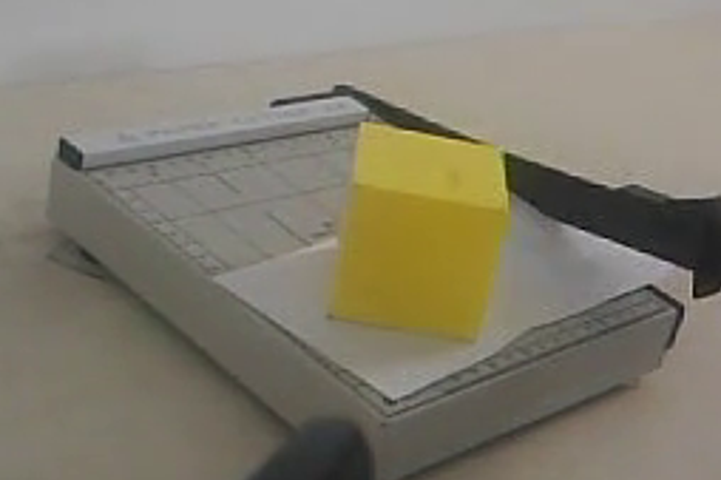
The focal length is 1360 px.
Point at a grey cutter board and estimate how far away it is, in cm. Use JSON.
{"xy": [183, 203], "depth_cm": 58.9}
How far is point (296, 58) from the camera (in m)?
0.862
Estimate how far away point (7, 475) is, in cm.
47.0
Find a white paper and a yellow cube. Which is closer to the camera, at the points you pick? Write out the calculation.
White paper: at (563, 271), depth ≈ 61.7 cm
Yellow cube: at (424, 228), depth ≈ 52.1 cm
Depths: 52.1 < 61.7
Answer: yellow cube
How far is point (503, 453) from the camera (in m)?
0.549
